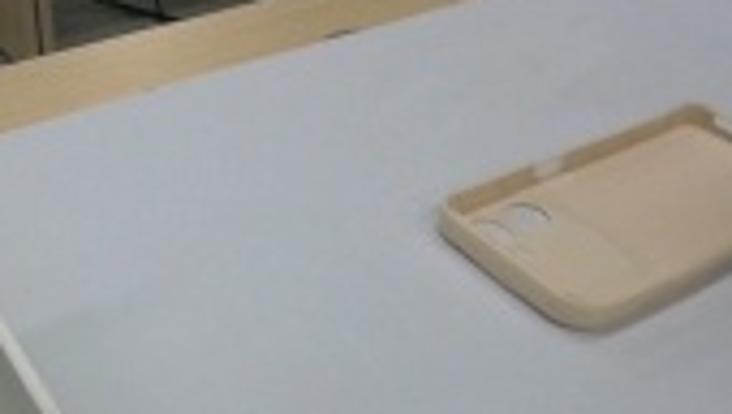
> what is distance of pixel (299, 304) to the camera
12.9 inches
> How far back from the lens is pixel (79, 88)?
19.0 inches
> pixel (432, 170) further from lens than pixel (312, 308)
Yes
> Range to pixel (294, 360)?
12.0 inches
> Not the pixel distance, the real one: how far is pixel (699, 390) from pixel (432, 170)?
5.8 inches
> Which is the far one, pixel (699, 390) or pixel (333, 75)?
Pixel (333, 75)
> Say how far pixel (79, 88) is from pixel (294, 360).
9.6 inches
